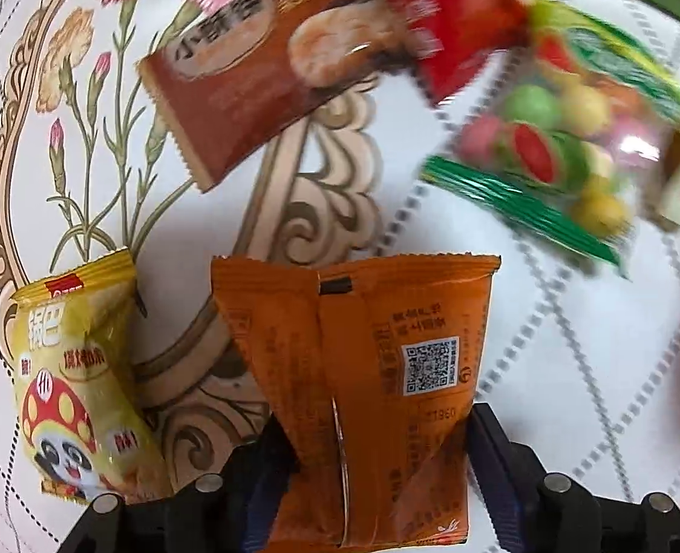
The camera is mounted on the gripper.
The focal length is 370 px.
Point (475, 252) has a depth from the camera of 110mm.
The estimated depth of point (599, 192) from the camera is 93mm.
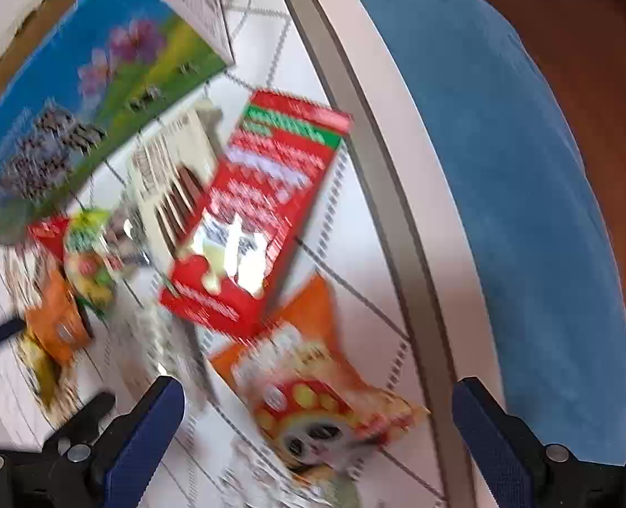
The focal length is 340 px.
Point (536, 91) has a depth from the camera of 164mm.
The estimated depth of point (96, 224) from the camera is 244mm.
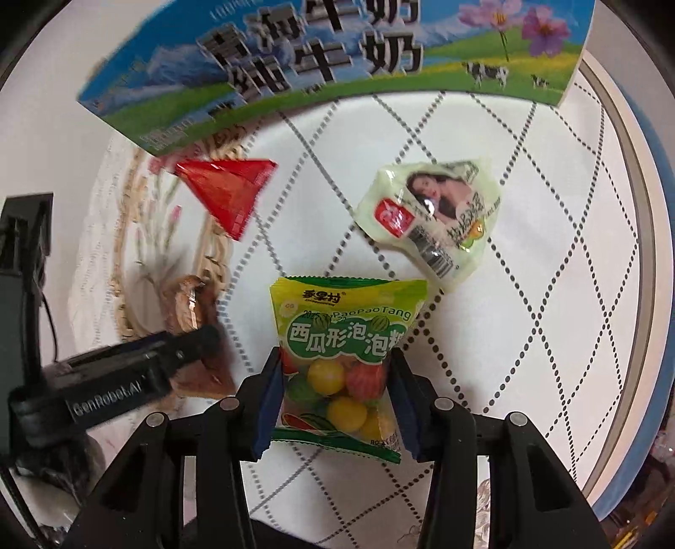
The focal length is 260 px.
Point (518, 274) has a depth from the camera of 117mm.
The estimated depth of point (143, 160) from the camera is 207mm.
